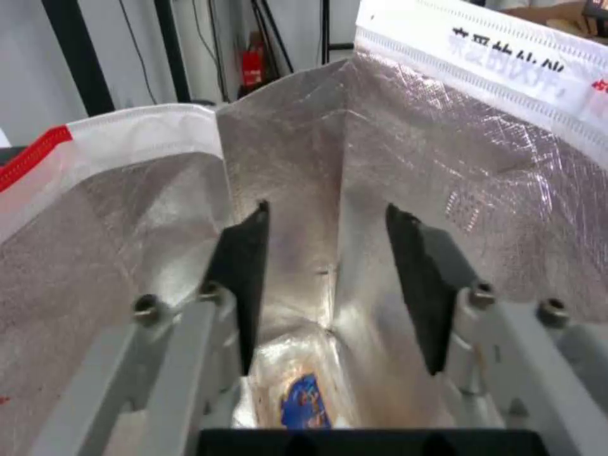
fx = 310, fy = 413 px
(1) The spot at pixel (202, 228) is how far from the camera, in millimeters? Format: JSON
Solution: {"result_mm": 246}
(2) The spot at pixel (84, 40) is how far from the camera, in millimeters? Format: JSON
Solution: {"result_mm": 600}
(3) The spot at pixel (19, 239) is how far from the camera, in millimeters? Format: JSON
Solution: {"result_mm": 169}
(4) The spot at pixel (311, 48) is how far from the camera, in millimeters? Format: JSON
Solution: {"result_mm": 2784}
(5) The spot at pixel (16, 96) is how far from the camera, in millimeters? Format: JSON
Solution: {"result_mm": 571}
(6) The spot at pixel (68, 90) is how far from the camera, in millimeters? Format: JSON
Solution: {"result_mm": 682}
